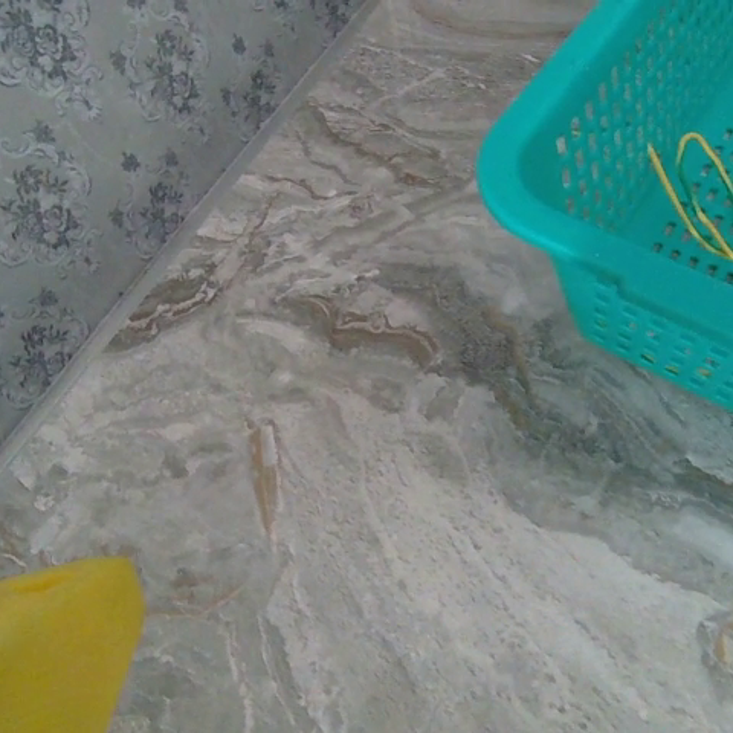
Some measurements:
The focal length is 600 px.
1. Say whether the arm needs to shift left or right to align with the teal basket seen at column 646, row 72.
Hmm, right.
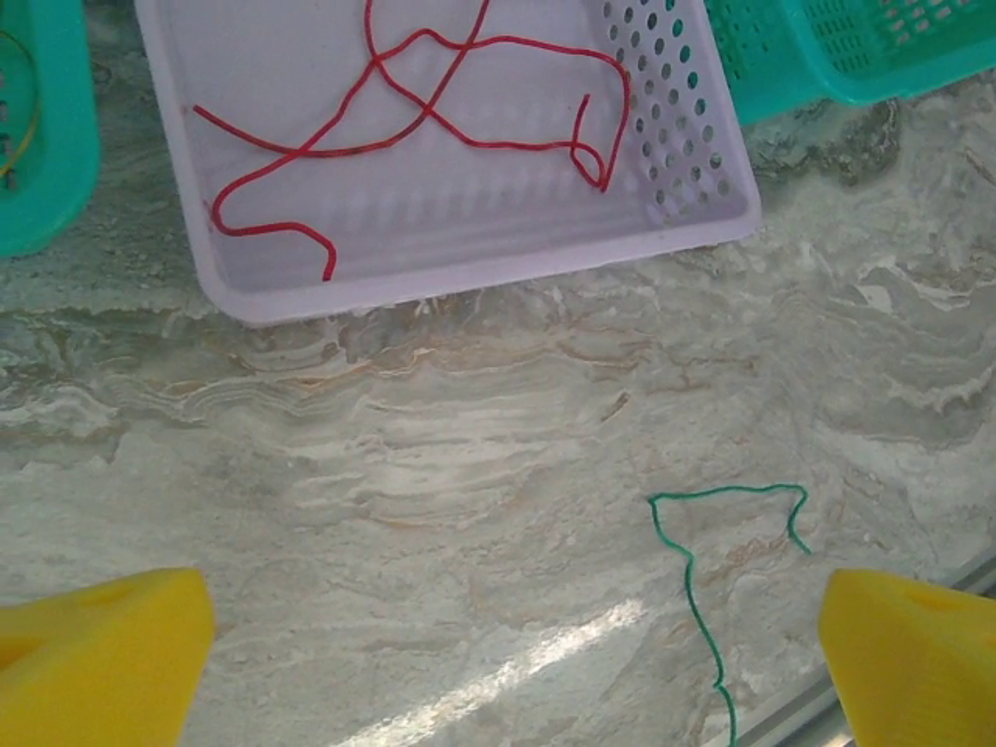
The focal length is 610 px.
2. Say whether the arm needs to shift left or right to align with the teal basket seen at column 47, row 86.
Hmm, left.
